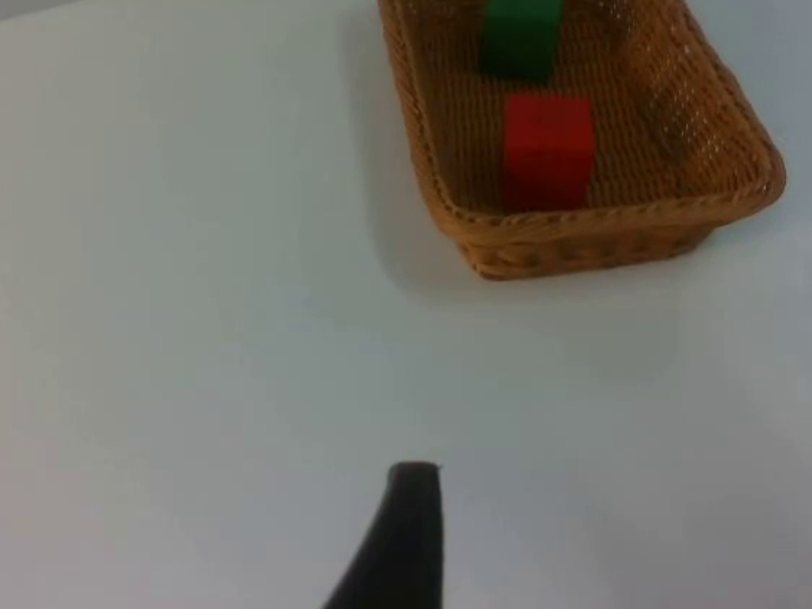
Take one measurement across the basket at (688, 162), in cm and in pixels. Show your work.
Real size: about 19.7 cm
Edge pixels: (406, 127), (719, 60)
Size in pixels = sqrt((719 - 406)^2 + (127 - 60)^2) = 320 px
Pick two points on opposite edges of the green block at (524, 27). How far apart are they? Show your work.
Real size: about 4.8 cm
Edge pixels: (484, 23), (558, 31)
Size in pixels = sqrt((558 - 484)^2 + (31 - 23)^2) = 74 px
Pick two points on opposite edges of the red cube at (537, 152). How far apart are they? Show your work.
Real size: about 4.8 cm
Edge pixels: (504, 152), (593, 152)
Size in pixels = 593 - 504 = 89 px
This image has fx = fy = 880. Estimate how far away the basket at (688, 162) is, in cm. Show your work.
Distance from the camera = focal length * real size / size in pixels = 880 * 19.7 / 320 = 54.2 cm
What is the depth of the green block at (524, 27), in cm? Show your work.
Distance from the camera = focal length * real size / size in pixels = 880 * 4.8 / 74 = 57.1 cm
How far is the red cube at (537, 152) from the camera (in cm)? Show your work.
Distance from the camera = focal length * real size / size in pixels = 880 * 4.8 / 89 = 47.5 cm
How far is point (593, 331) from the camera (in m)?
0.489
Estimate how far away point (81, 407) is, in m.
0.459
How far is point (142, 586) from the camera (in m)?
0.399
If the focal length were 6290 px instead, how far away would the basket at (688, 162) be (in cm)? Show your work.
Distance from the camera = focal length * real size / size in pixels = 6290 * 19.7 / 320 = 387.2 cm
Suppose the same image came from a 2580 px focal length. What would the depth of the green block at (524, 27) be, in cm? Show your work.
Distance from the camera = focal length * real size / size in pixels = 2580 * 4.8 / 74 = 167.4 cm
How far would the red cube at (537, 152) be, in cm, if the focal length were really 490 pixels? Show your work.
Distance from the camera = focal length * real size / size in pixels = 490 * 4.8 / 89 = 26.4 cm
